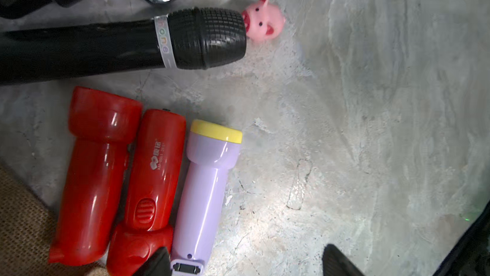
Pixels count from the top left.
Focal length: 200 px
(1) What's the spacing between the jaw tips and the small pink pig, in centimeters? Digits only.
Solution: 17.0
